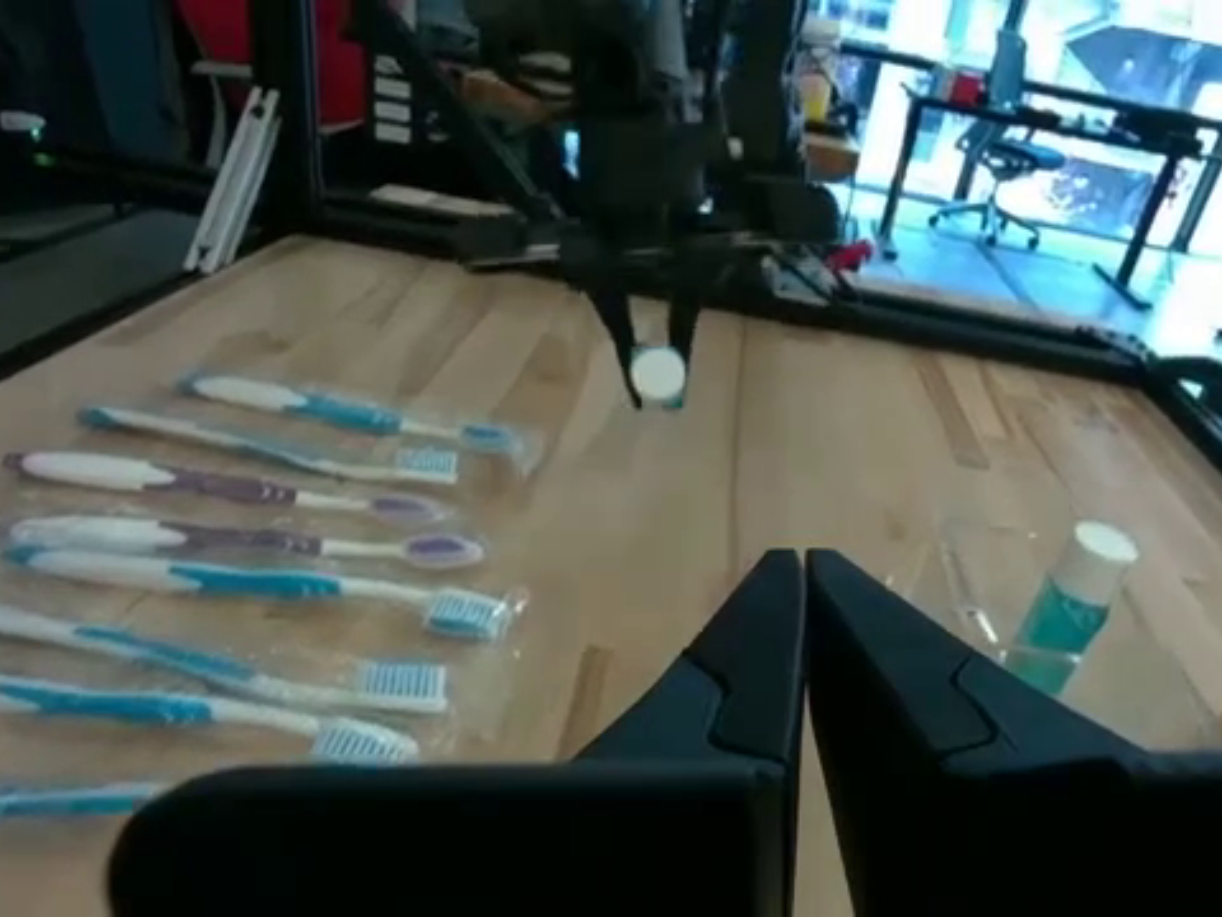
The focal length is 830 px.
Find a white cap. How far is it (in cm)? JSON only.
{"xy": [1103, 551], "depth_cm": 27.4}
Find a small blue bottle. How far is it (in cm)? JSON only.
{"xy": [1075, 599], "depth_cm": 28.1}
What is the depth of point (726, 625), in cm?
8.2
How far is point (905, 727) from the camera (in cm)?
6.7
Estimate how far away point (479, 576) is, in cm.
35.2
